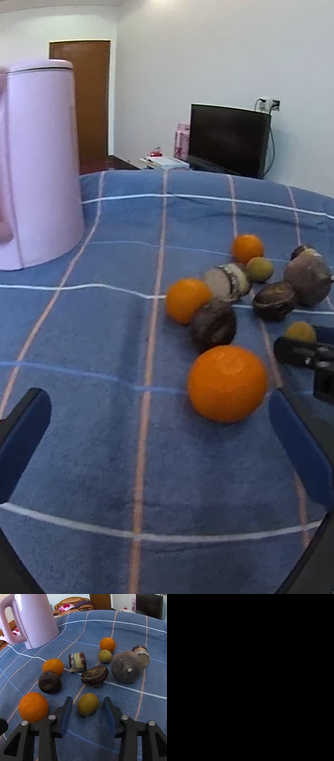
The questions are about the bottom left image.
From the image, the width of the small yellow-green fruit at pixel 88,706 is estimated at 26 mm.
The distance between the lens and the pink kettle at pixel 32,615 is 199 mm.
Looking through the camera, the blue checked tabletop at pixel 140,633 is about 194 mm away.
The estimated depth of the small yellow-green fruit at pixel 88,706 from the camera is 107 mm.
